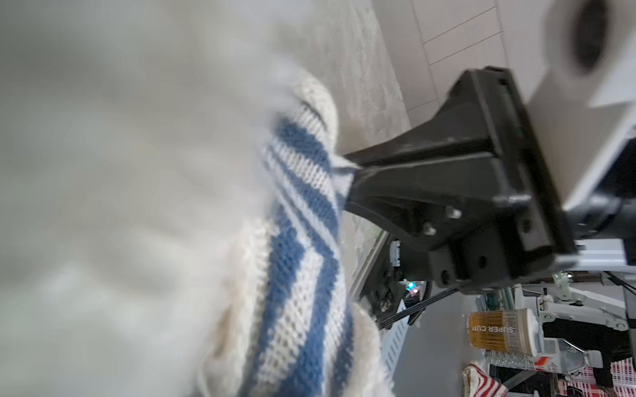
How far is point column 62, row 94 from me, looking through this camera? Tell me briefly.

Maybe 6.6in.

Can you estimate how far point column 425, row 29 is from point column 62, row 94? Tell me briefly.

roughly 23.0in

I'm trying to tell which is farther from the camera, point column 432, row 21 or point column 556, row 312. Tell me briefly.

Point column 556, row 312 is more distant.

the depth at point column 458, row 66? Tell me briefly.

I'd say 23.4in.

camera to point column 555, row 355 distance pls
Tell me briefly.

About 25.3in from the camera.

